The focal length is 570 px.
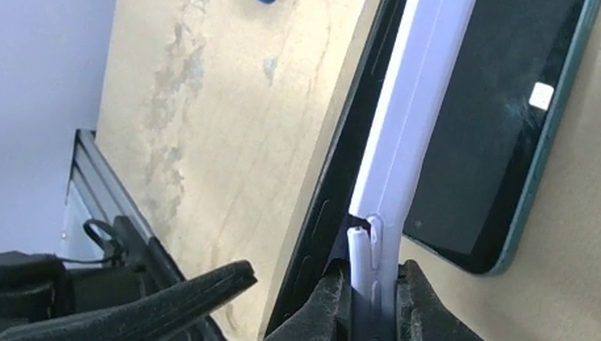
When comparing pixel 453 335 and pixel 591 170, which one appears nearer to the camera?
pixel 453 335

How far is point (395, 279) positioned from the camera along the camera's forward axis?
0.115 m

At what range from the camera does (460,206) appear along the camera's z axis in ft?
0.694

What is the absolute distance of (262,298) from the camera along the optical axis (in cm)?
35.3

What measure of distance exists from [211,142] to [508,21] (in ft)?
0.863

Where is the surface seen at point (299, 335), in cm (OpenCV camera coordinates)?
(0.0, 2.7, 9.3)

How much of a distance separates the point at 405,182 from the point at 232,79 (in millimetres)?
301

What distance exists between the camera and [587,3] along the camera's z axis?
176 millimetres

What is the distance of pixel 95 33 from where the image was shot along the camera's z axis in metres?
0.660

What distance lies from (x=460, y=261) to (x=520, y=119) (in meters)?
0.057

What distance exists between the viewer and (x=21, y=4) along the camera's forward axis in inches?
24.45

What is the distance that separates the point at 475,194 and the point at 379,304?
0.345ft

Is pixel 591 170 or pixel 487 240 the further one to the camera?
pixel 487 240

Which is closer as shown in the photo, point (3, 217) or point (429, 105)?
point (429, 105)

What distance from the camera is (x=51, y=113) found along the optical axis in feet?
2.221

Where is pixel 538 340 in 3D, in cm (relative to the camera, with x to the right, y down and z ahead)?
(8.4, 6.0, 18.9)

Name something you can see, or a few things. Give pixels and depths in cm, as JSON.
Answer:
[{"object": "phone case", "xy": [421, 59], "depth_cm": 10.2}, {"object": "dark slab", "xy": [517, 59], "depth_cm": 19.6}]

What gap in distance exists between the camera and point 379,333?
115 millimetres
